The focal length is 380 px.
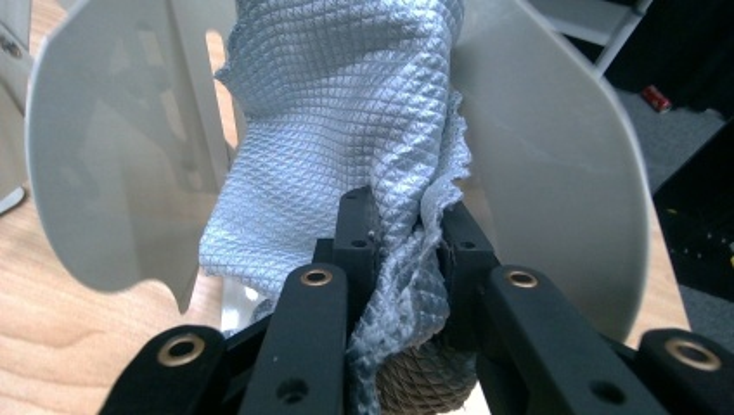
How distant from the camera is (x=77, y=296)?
0.195 metres

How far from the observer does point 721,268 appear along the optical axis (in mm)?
1080

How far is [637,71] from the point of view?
1759 mm

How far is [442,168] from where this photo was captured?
0.098 metres

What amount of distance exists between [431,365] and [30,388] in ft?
0.625

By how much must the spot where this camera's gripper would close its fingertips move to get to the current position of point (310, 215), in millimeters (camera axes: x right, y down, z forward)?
(-28, -6, 16)

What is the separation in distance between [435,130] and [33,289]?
0.736ft

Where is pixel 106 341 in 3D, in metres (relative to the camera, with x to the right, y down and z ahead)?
(-0.128, 0.066, 0.184)

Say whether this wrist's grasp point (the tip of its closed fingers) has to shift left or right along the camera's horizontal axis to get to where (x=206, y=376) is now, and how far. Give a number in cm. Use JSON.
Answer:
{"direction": "left", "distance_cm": 3.2}

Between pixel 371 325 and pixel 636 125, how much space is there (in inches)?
78.11

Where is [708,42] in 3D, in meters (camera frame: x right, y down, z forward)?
(1.443, -0.700, 1.572)

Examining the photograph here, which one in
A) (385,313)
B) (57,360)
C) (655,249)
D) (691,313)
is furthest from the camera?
(691,313)

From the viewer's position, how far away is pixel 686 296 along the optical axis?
1.095 m

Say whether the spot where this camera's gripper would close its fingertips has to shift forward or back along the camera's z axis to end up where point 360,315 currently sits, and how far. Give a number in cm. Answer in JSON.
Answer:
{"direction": "back", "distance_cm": 3.2}

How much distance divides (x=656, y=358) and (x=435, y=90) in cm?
7.0

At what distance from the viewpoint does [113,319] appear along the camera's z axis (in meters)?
0.191

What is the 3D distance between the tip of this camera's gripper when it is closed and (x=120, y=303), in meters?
0.167

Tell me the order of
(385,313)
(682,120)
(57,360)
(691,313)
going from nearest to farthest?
1. (385,313)
2. (57,360)
3. (691,313)
4. (682,120)

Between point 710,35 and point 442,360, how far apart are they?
2.178 metres

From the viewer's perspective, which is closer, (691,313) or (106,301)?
(106,301)

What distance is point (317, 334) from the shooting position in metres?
0.059

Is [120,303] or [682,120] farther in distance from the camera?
[682,120]

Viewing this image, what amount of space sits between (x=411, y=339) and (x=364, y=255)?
0.019 m

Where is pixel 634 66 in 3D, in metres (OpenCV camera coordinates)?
(1.262, -0.667, 1.746)

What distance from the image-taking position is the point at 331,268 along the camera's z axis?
0.075 m

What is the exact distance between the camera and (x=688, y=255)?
3.600ft

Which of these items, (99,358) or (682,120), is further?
(682,120)
